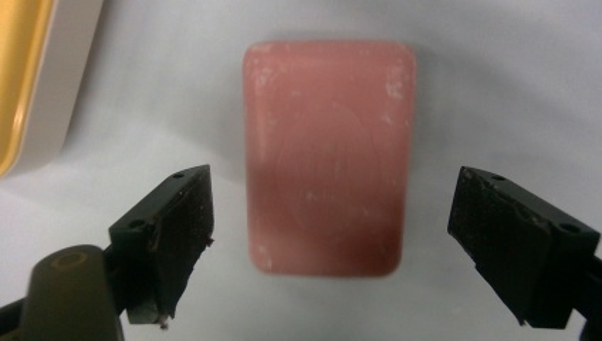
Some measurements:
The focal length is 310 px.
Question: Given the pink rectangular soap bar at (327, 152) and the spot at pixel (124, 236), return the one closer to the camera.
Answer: The spot at pixel (124, 236)

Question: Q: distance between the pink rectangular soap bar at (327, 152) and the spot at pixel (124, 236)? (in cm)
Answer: 5.7 cm

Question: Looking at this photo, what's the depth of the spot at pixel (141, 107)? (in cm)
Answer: 12.2 cm

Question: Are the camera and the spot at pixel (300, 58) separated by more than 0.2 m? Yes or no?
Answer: No

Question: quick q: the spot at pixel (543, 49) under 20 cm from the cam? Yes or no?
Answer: Yes

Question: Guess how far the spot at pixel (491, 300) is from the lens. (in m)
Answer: 0.137 m

